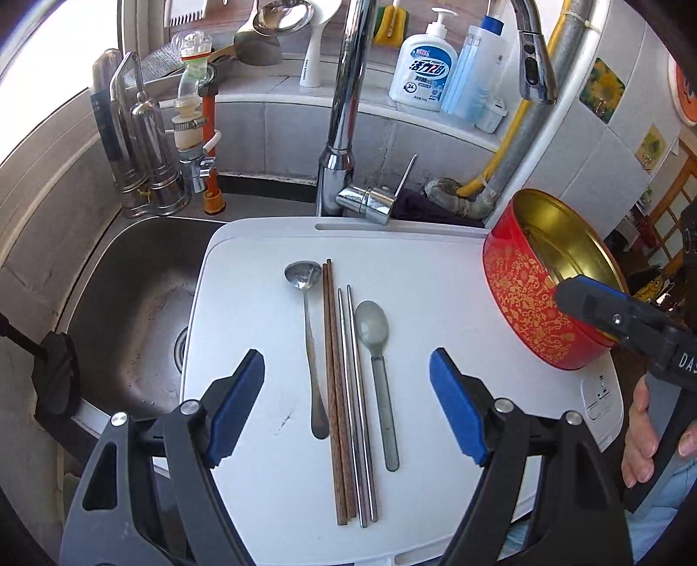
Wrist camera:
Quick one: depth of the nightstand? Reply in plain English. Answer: I can't answer that: there isn't a nightstand in the photo.
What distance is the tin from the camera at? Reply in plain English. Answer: 24.2 centimetres.
